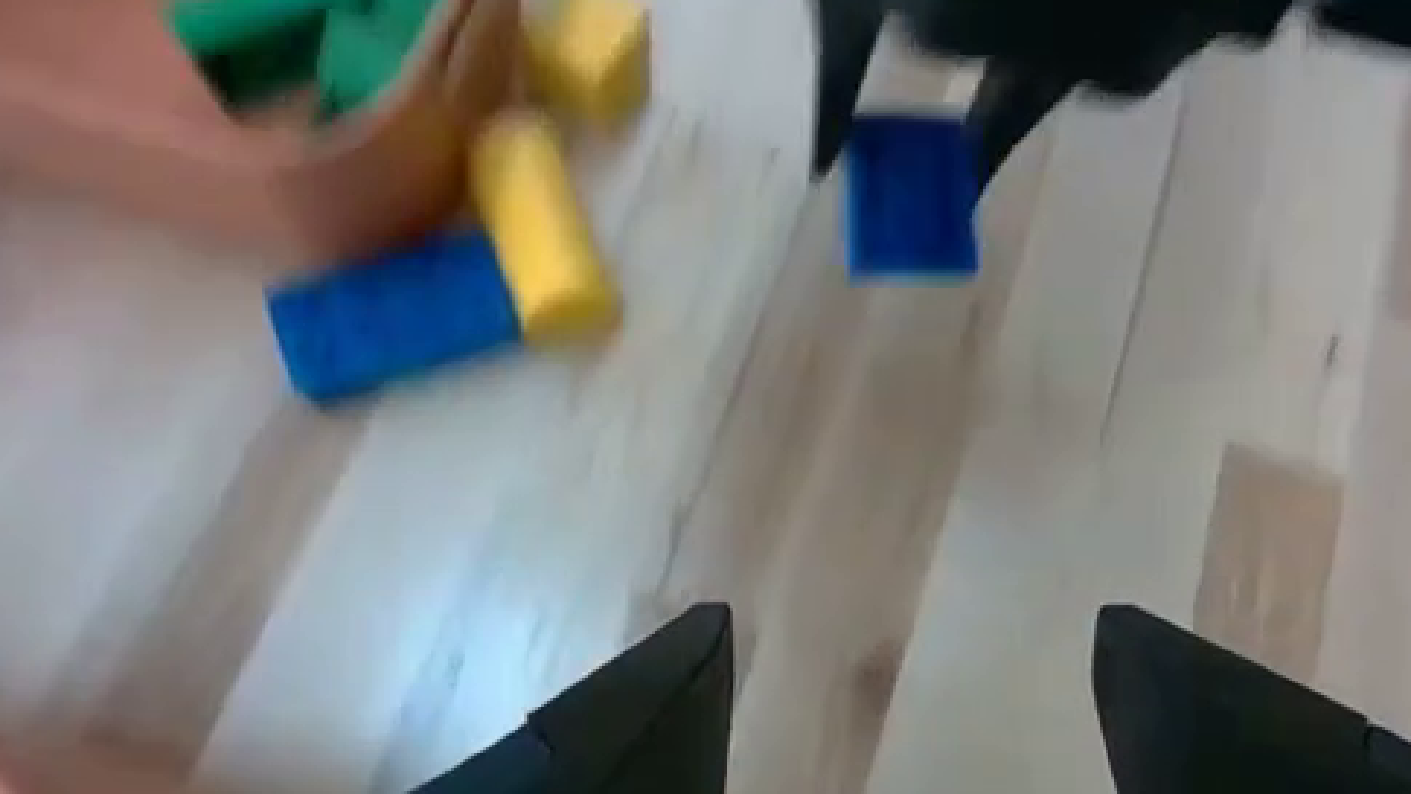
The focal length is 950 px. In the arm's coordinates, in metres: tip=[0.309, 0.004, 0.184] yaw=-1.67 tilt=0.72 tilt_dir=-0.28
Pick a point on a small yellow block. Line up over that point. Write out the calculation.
Small yellow block: at (589, 50)
Spot straight below the gripper: (771, 772)
Gap right in the image ~ -0.067 m
Gap up in the image ~ 0.209 m
Image right, in the arm's axes = (cos(yaw), sin(yaw)) = (cos(-1.67), sin(-1.67)) = (-0.099, -0.995)
Image up, in the arm's axes = (-sin(yaw), cos(yaw)) = (0.995, -0.099)
Move = gap right * image right + gap up * image up = -0.067 * (-0.099, -0.995) + 0.209 * (0.995, -0.099) = (0.215, 0.046) m
Target = tip + move = (0.309, 0.004) + (0.215, 0.046) = (0.524, 0.050) m
Length of the move = sqrt(0.215**2 + 0.046**2) = 0.220 m
Lined up before the move (within 0.02 m)? 0.220 >= 0.02, so no
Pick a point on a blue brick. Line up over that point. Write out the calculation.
Blue brick: at (391, 312)
Spot straight below the gripper: (771, 772)
Gap right in the image ~ -0.116 m
Gap up in the image ~ 0.122 m
Image right, in the arm's axes = (cos(yaw), sin(yaw)) = (cos(-1.67), sin(-1.67)) = (-0.099, -0.995)
Image up, in the arm's axes = (-sin(yaw), cos(yaw)) = (0.995, -0.099)
Move = gap right * image right + gap up * image up = -0.116 * (-0.099, -0.995) + 0.122 * (0.995, -0.099) = (0.133, 0.103) m
Target = tip + move = (0.309, 0.004) + (0.133, 0.103) = (0.442, 0.107) m
Length of the move = sqrt(0.133**2 + 0.103**2) = 0.168 m
Lined up before the move (within 0.02 m)? 0.168 >= 0.02, so no
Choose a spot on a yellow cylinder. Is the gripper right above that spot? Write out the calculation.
Yellow cylinder: at (536, 231)
Spot straight below the gripper: (771, 772)
Gap right in the image ~ -0.077 m
Gap up in the image ~ 0.148 m
Image right, in the arm's axes = (cos(yaw), sin(yaw)) = (cos(-1.67), sin(-1.67)) = (-0.099, -0.995)
Image up, in the arm's axes = (-sin(yaw), cos(yaw)) = (0.995, -0.099)
Move = gap right * image right + gap up * image up = -0.077 * (-0.099, -0.995) + 0.148 * (0.995, -0.099) = (0.155, 0.062) m
Target = tip + move = (0.309, 0.004) + (0.155, 0.062) = (0.464, 0.066) m
Length of the move = sqrt(0.155**2 + 0.062**2) = 0.167 m
Lined up (within 0.02 m)? 0.167 >= 0.02, so no
